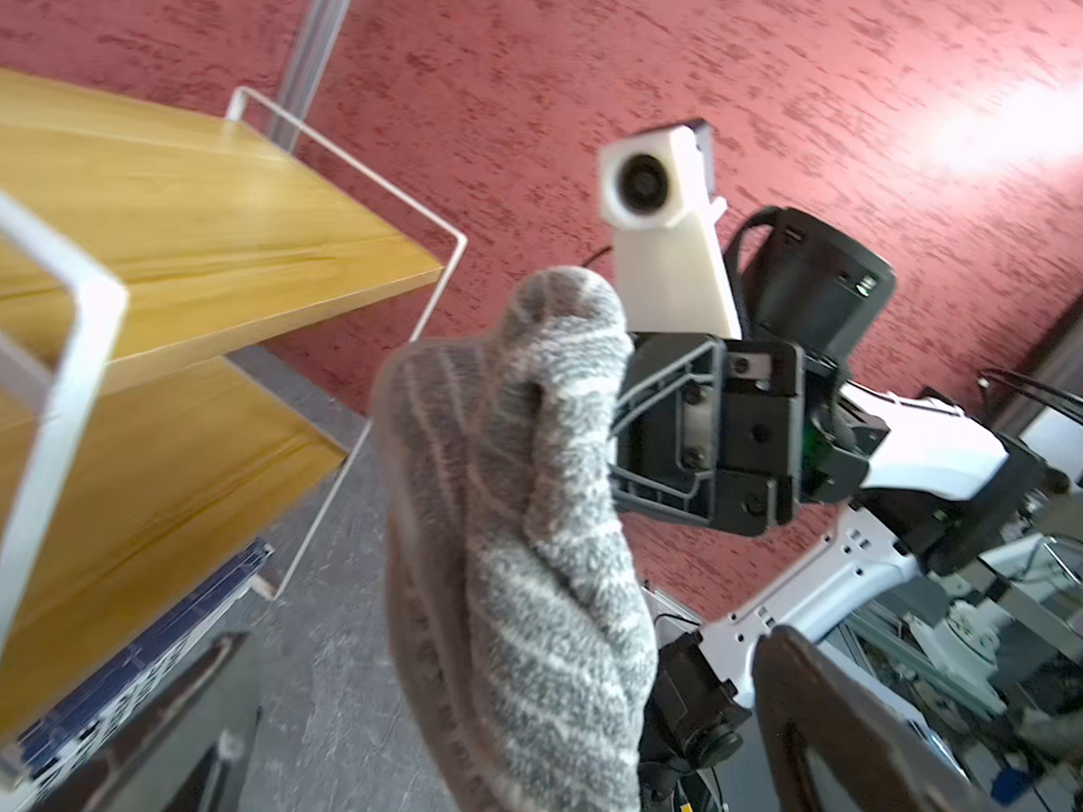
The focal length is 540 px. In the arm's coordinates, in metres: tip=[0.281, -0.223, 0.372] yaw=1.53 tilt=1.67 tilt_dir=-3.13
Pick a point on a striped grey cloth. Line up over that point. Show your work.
Striped grey cloth: at (517, 611)
Where the gripper would land: (428, 770)
Offset right in the image: about 0.014 m
Offset up in the image: about 0.033 m
Image right, in the arm's axes = (cos(yaw), sin(yaw)) = (cos(1.53), sin(1.53)) = (0.041, 0.999)
Image up, in the arm's axes = (-sin(yaw), cos(yaw)) = (-0.999, 0.041)
Move = offset right * image right + offset up * image up = 0.014 * (0.041, 0.999) + 0.033 * (-0.999, 0.041) = (-0.032, 0.015) m
New position = tip + move = (0.281, -0.223) + (-0.032, 0.015) = (0.249, -0.208) m
Length of the move = sqrt((-0.032)^2 + 0.015^2) = 0.035 m
Lined up already (within 0.02 m)? 0.035 >= 0.02, so no
